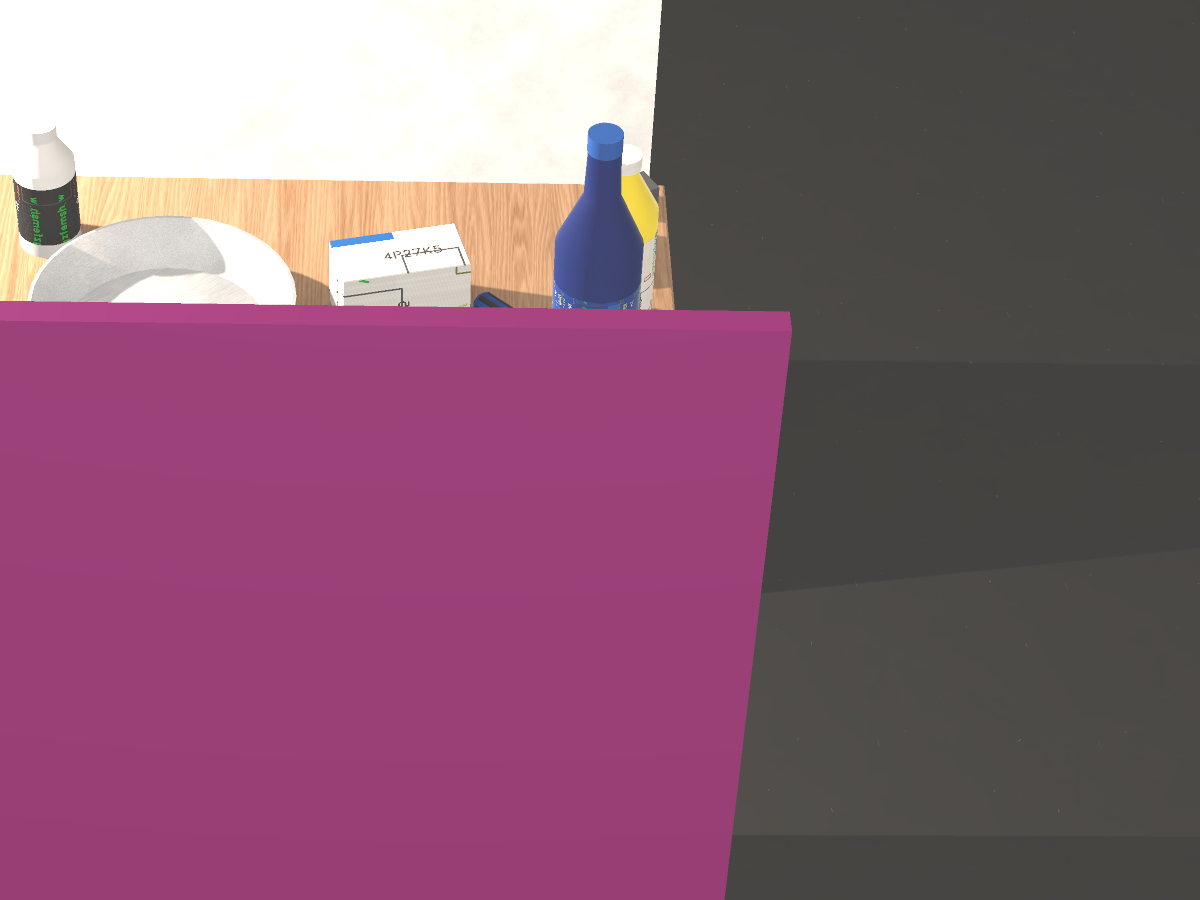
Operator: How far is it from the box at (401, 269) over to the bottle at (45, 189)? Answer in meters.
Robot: approx. 0.34 m
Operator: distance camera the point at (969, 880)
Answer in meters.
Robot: approx. 3.37 m
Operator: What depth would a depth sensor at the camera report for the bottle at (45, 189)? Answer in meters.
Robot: approx. 2.68 m
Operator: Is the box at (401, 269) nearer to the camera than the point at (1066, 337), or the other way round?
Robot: the box at (401, 269)
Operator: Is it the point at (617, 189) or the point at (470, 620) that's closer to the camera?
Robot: the point at (470, 620)
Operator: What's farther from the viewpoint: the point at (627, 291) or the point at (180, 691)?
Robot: the point at (627, 291)
